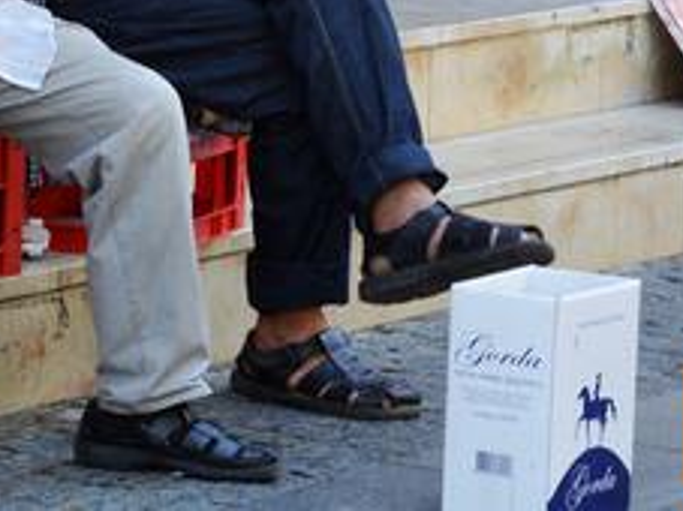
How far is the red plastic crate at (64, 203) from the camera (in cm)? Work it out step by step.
Opposite edges: (27, 199), (247, 188)
Physical span: about 37.9 cm
Span in pixels = sqrt((247 - 27)^2 + (199 - 188)^2) = 220 px
Focal length: about 4650 px
Distance from the camera = focal length * physical span / span in pixels = 4650 * 37.9 / 220 = 801.1 cm
